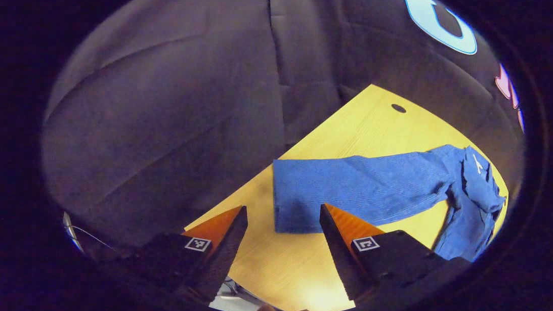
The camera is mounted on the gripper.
camera depth of the table seen at [364, 132] (cm)	30.7
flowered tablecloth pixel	flowered tablecloth not found
depth margin point [294, 70] over point [409, 193] (cm)	30.2
